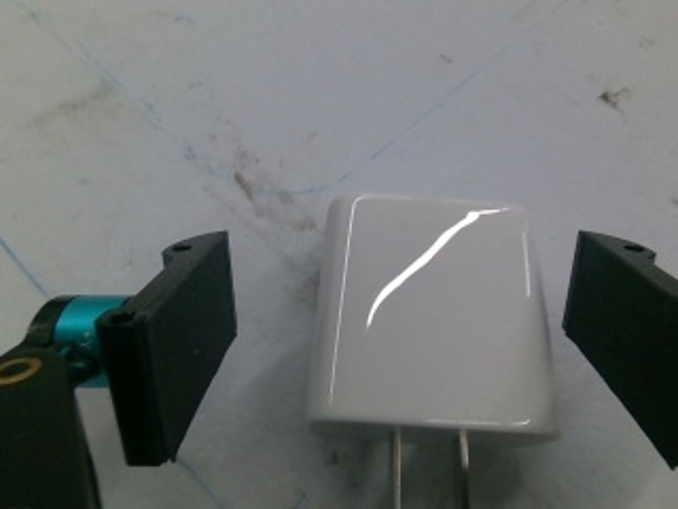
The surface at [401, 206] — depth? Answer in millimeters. 95
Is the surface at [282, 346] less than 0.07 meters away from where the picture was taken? No.
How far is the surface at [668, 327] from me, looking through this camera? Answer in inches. 3
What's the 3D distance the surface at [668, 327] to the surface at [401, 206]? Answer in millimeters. 51
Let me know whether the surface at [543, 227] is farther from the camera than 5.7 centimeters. Yes.
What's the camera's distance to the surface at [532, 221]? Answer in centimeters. 13
